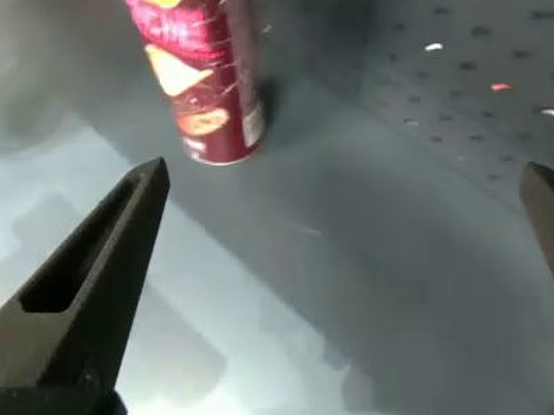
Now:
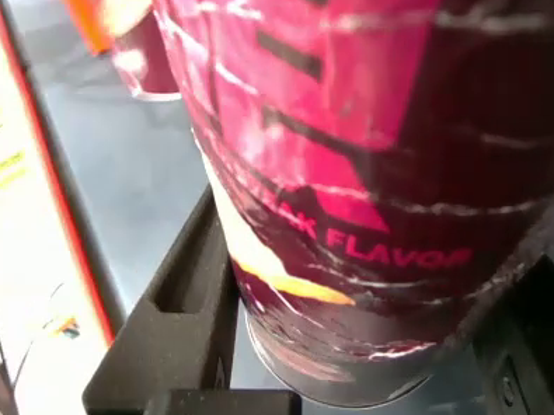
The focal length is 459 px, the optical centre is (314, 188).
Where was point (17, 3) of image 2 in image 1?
out of view
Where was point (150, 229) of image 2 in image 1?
out of view
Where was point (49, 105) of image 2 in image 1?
out of view
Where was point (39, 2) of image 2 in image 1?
out of view
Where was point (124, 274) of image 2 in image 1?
out of view
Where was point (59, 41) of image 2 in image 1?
out of view
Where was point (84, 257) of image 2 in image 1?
out of view
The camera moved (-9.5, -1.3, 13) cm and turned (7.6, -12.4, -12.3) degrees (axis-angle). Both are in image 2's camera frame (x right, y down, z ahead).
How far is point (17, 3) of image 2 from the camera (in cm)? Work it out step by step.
Match in image 1: out of view, so can't triangulate
Depth by eye ≈ 41.7 cm
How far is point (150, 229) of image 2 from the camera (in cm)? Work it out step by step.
Match in image 1: out of view, so can't triangulate
Depth by eye ≈ 25.6 cm
